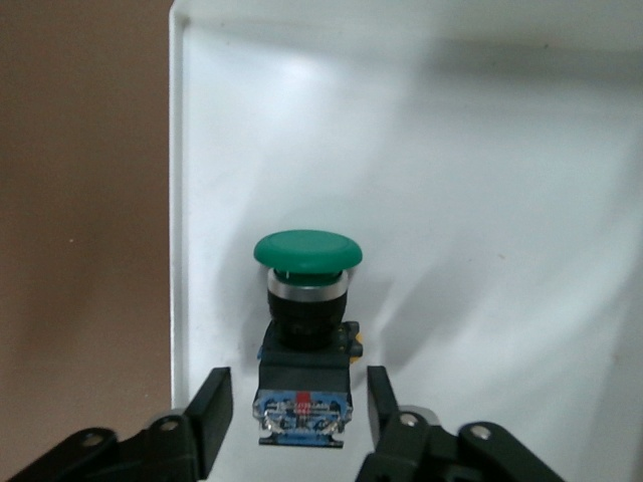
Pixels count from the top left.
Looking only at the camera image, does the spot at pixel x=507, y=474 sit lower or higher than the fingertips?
lower
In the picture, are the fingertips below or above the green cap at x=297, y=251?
below
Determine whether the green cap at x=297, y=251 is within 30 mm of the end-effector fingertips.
no
